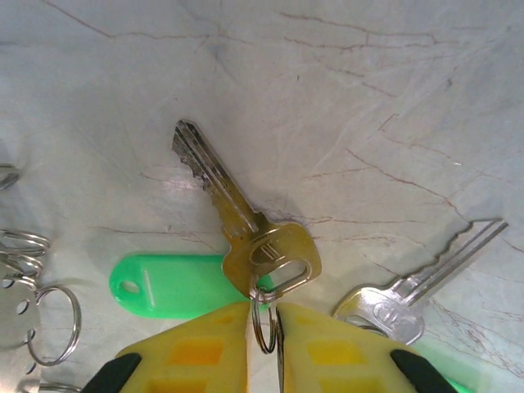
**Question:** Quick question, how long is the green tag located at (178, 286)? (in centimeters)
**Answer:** 3.9

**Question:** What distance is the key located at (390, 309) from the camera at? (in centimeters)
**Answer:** 9.4

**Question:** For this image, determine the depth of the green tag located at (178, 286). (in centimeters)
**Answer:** 9.5

